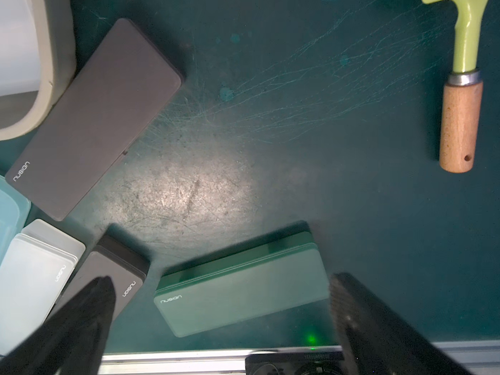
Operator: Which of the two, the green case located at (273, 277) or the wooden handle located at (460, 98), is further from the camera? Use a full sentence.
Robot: From the camera's viewpoint, the farther of the green case located at (273, 277) and the wooden handle located at (460, 98) is the green case.
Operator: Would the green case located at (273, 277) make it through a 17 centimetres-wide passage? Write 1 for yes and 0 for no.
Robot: 1
